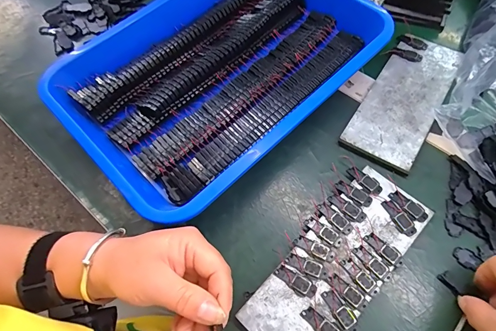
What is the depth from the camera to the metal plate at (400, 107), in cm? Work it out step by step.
Opposite edges: (431, 42), (374, 159)
Real size across the line of sight: about 15.3 cm
Apparent size = sqrt((431 - 374)^2 + (159 - 42)^2) = 130 px
Focal length: about 320 px
Depth = focal length * real size / apparent size = 320 * 15.3 / 130 = 37.7 cm
